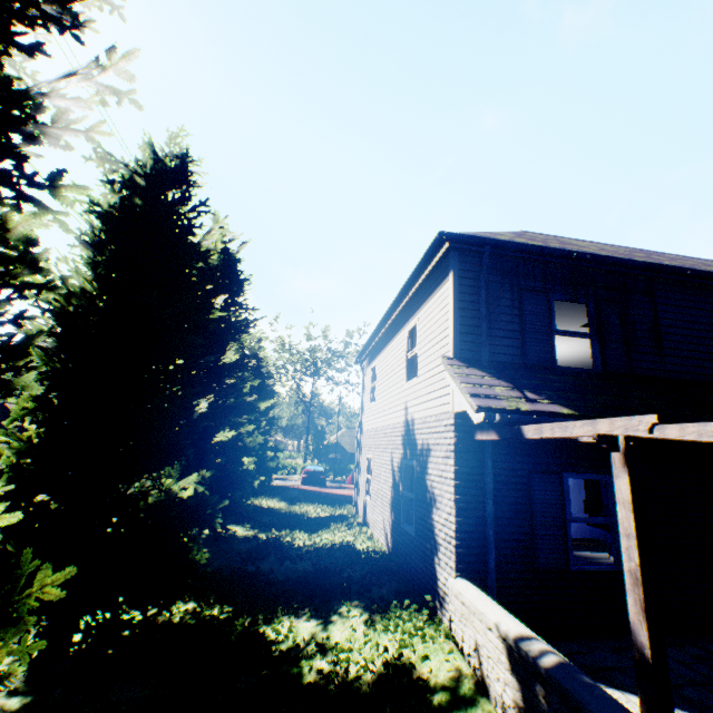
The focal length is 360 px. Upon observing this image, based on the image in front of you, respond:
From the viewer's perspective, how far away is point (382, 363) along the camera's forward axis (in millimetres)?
12781

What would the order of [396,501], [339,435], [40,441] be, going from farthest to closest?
[339,435] → [396,501] → [40,441]

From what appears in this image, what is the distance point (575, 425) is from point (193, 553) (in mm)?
8399

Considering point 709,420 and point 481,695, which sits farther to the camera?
point 709,420

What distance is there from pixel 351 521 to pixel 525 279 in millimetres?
9697

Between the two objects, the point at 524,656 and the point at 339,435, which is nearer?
the point at 524,656

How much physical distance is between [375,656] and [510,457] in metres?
3.79

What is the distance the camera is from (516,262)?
7.42 meters

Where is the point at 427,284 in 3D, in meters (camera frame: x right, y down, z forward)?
(1.71, -1.74, 8.62)

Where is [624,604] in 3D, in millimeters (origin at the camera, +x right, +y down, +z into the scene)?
(4586, 4242, 6102)

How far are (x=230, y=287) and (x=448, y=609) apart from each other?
1262cm

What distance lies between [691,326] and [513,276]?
419 cm

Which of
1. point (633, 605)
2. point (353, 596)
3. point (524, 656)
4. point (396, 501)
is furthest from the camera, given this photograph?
point (396, 501)

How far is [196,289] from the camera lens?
864 centimetres

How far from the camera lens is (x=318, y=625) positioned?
21.2ft

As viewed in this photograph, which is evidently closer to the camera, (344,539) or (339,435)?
(344,539)

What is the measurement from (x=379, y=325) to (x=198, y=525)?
7.66 m

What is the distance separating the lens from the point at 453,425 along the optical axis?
6.38 metres

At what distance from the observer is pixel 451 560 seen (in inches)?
234

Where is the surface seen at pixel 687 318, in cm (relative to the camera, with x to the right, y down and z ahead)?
(723, -84, 778)

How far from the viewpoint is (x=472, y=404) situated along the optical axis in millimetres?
5312

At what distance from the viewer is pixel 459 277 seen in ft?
23.4

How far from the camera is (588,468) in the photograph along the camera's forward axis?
6586mm
